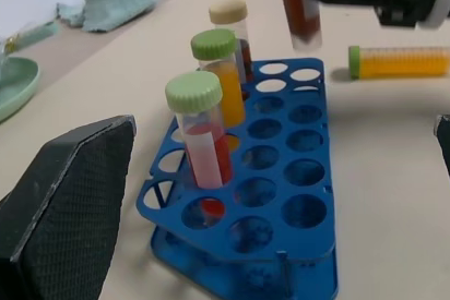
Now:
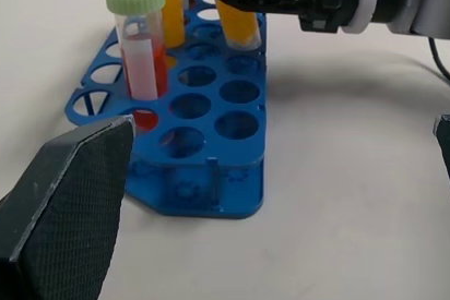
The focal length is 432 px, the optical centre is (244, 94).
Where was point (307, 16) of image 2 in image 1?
moved
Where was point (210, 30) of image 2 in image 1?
[270, 100]
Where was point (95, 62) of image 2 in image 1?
[161, 150]
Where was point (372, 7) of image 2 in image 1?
moved
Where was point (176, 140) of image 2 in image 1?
[244, 229]
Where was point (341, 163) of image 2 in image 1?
[418, 239]
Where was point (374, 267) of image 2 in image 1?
out of view
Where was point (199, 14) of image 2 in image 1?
[258, 87]
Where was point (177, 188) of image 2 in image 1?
[249, 277]
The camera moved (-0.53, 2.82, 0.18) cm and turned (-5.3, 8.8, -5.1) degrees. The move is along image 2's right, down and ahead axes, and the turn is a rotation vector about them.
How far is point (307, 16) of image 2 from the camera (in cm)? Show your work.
Same point in image 1: it moved, so can't triangulate
Depth: about 30.9 cm
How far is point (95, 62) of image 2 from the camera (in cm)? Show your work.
Same point in image 1: (161, 150)
Lens distortion: small
Corrected for the turn = (161, 150) rotated by (5.3, -8.8, 5.1) degrees = (87, 100)
Shift in y = 100 - 62 = 38 px
Pixels from centre = 100 - 94 = 6 px
Depth = (focal length * move down - pixels from centre * move ahead) / shift = (432 * 2.82 - 6 * 0.18) / 38 = (1218.24 - 1.08) / 38 = 1217.16 / 38 = 32.0 cm
